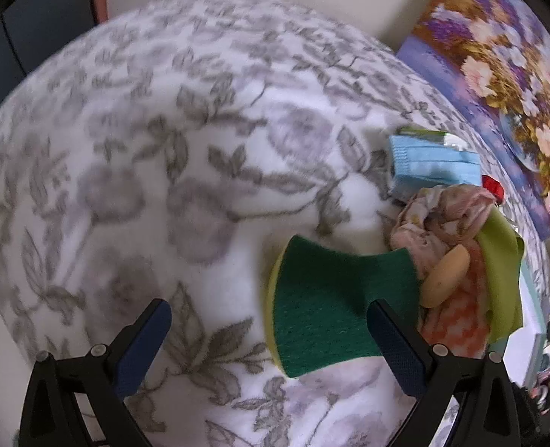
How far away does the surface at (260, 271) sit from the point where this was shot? 14 cm, roughly.
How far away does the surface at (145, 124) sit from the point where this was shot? 16 cm, roughly.
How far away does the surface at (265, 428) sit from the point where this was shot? 10 cm, roughly.
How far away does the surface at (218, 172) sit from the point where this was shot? 16 cm, roughly.
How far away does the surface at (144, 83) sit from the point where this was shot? 18 cm, roughly.
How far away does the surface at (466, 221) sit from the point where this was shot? 12 cm, roughly.
